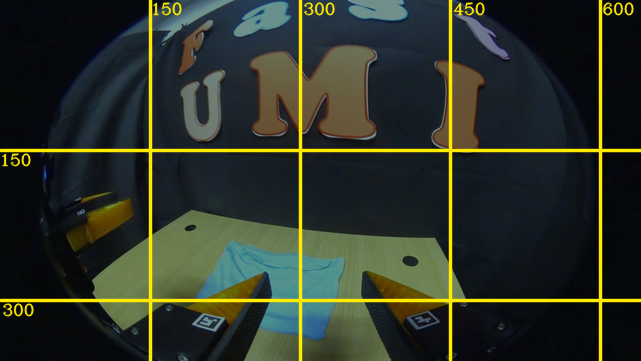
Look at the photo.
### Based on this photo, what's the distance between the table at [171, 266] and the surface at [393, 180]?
726mm

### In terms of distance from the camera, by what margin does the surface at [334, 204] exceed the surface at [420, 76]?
209mm

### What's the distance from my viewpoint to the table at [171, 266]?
365mm

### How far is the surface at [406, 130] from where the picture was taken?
450mm

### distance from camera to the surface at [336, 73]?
424mm

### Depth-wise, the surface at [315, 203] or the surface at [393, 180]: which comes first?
The surface at [393, 180]

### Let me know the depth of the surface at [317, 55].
410mm

